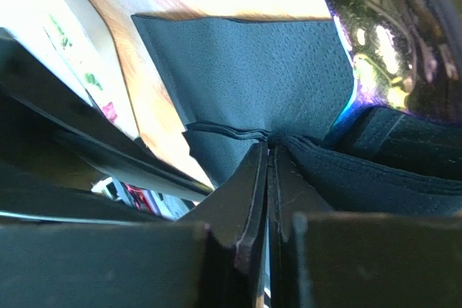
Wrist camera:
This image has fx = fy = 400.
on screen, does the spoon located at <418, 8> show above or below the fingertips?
above
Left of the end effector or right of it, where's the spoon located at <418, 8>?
right
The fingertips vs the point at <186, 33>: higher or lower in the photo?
lower
